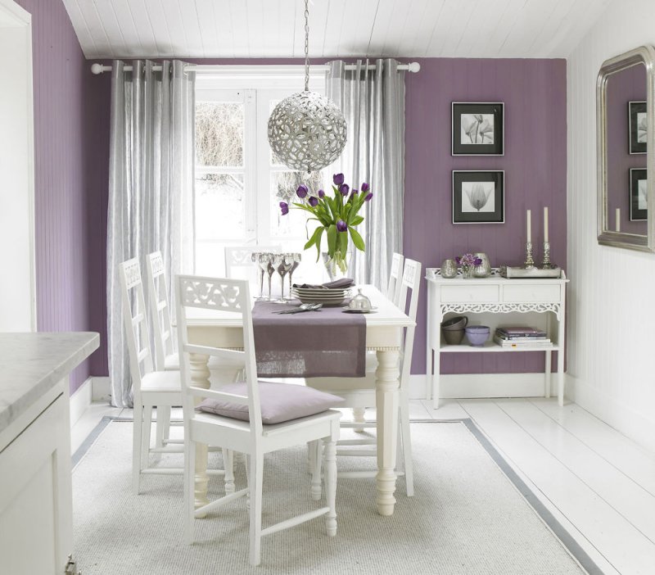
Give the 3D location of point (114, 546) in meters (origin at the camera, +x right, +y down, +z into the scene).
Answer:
(-0.77, 0.94, 2.81)

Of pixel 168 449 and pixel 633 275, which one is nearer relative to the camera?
pixel 168 449

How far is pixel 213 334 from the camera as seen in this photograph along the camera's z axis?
308 centimetres

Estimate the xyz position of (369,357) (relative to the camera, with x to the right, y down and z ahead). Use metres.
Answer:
(0.20, 0.33, 3.64)

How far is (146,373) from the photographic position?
11.6 ft

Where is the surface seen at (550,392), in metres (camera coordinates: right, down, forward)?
(1.47, 0.69, 5.10)

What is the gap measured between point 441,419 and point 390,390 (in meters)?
1.58

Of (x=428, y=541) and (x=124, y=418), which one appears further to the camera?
(x=124, y=418)

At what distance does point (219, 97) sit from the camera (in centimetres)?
498

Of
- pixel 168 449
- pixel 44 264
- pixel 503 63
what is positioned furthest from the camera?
pixel 503 63

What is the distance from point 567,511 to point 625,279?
1576mm

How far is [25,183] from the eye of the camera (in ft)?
12.3

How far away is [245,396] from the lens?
263 centimetres

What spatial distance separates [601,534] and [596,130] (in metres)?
2.47

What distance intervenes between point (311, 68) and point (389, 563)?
321 cm

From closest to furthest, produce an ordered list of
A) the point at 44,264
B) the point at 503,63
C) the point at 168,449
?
the point at 168,449 → the point at 44,264 → the point at 503,63

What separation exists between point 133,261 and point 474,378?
2.55 m

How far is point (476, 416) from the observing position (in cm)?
463

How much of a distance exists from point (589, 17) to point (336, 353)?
2756mm

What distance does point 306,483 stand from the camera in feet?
11.3

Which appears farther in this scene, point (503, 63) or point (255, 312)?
point (503, 63)

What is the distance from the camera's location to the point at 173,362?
12.0ft

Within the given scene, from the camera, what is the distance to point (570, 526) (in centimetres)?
297
